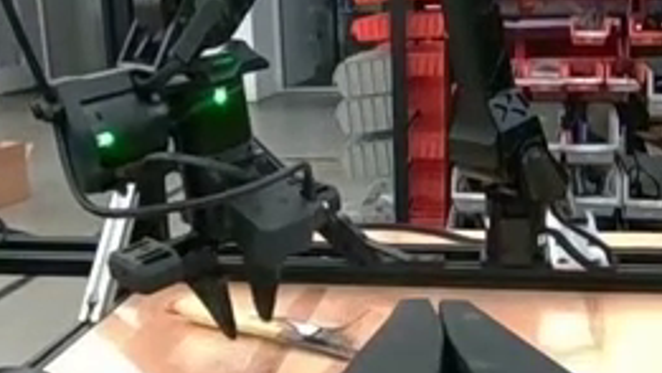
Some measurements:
**Question:** Tell me how far into the scene the point at x=544, y=77 sits, measured from the camera. Tell me briefly.
**Answer:** Maybe 2.567m.

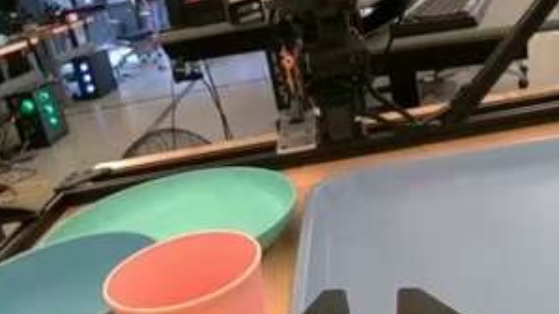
**Question:** Tell me how far into the scene the point at x=434, y=57 sits, measured from the camera. Tell me briefly.
**Answer:** Maybe 1.089m.

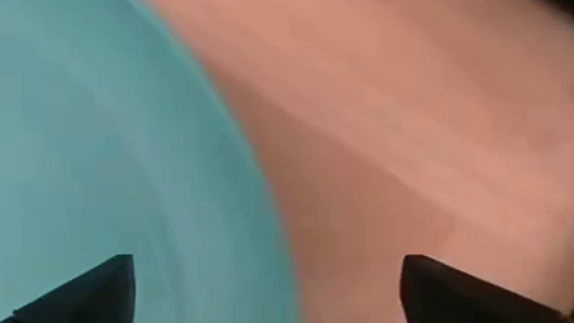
**Question:** Tell me how far into the scene the point at x=296, y=115 sits, measured from the camera. Tell me briefly.
**Answer:** Maybe 0.160m.

